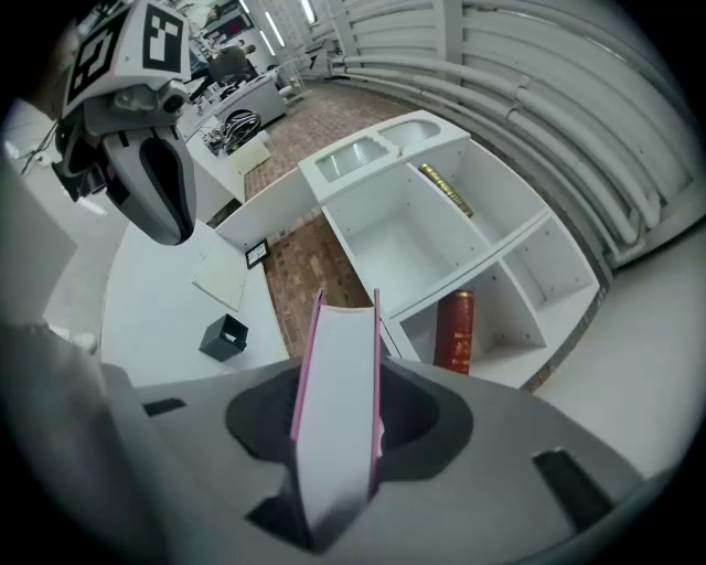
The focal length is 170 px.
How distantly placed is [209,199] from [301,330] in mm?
1131

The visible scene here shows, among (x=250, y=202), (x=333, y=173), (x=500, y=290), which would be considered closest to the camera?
(x=500, y=290)

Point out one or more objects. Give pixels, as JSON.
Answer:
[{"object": "pink book", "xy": [340, 386]}]

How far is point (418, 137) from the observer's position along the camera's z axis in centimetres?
49.8

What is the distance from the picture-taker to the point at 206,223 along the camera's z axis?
105.5cm

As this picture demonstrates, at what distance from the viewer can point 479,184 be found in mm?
544

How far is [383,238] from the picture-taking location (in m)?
0.683

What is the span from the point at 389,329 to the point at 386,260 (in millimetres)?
353

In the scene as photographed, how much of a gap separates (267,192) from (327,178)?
304 millimetres

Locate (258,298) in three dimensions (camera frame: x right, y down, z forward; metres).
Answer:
(-0.439, 0.103, 0.717)

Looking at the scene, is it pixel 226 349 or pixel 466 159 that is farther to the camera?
pixel 466 159

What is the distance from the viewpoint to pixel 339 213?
0.572 m

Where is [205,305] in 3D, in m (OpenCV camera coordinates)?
(-0.503, 0.098, 0.459)

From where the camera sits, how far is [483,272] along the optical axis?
1.313ft

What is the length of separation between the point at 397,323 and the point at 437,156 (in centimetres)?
60.6

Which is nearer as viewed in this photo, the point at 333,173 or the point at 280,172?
the point at 333,173

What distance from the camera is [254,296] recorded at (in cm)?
72.1

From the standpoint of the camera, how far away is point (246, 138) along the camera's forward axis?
3.458ft
